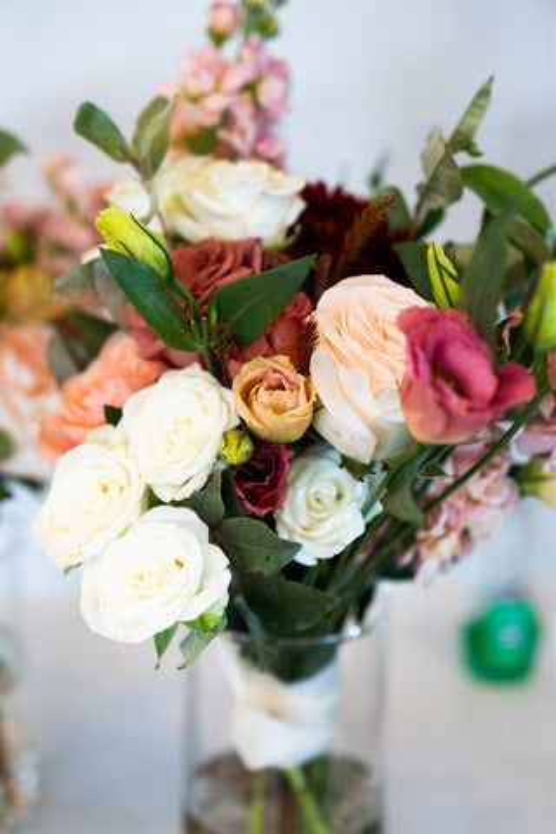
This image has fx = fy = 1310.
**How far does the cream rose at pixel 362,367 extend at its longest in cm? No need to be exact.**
9cm.

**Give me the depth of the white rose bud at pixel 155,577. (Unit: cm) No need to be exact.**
61cm.

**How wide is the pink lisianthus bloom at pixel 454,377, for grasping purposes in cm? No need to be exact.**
6cm.

